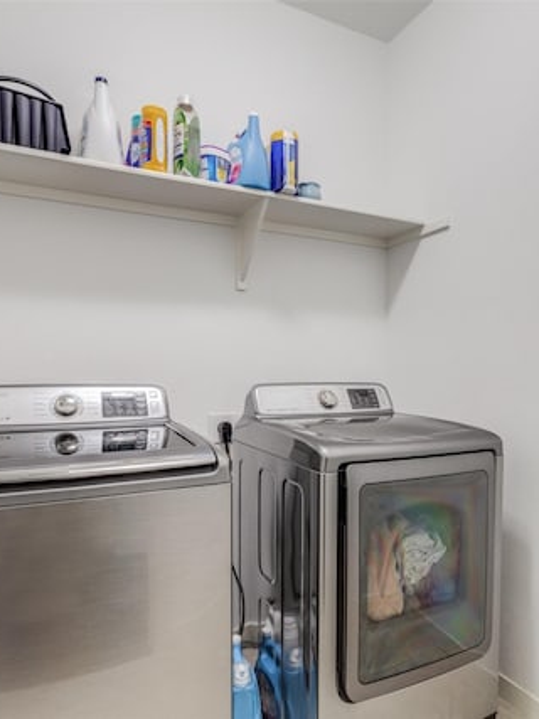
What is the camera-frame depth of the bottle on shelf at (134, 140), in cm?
146.7
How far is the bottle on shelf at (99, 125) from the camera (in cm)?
138.8
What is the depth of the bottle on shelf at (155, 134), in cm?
143.7
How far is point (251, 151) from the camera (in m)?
1.548
